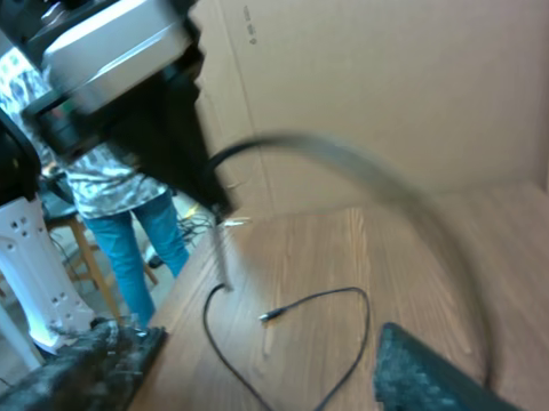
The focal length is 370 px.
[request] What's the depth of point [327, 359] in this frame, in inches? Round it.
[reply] Point [327, 359] lies at roughly 21 in from the camera.
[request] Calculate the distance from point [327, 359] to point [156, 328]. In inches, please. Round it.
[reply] In the real scene, point [327, 359] and point [156, 328] are separated by 12 in, point to point.
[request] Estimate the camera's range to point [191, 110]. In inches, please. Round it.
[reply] Point [191, 110] appears at a camera distance of 8 in.
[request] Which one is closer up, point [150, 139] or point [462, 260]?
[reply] Looking at point [150, 139] and point [462, 260], the camera sits closer to point [150, 139].
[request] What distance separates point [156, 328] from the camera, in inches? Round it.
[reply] The range from the camera to point [156, 328] is 25 in.
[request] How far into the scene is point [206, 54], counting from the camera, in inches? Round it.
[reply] The distance between the lens and point [206, 54] is 33 in.
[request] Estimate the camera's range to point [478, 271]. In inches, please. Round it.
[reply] The camera sees point [478, 271] at a depth of 25 in.
